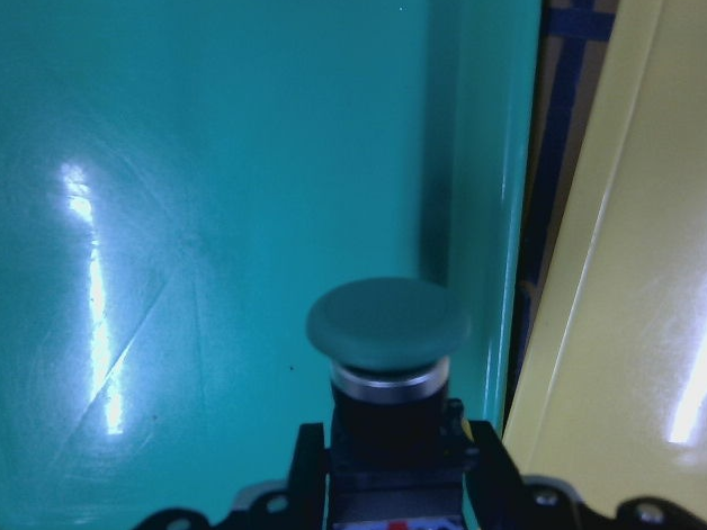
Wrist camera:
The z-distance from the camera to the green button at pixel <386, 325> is 13.4 cm.
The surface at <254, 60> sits 19.3 cm from the camera.
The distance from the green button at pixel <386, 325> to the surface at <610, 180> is 13.4 cm.
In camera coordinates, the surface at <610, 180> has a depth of 21.3 cm.
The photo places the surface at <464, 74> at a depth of 19.6 cm.
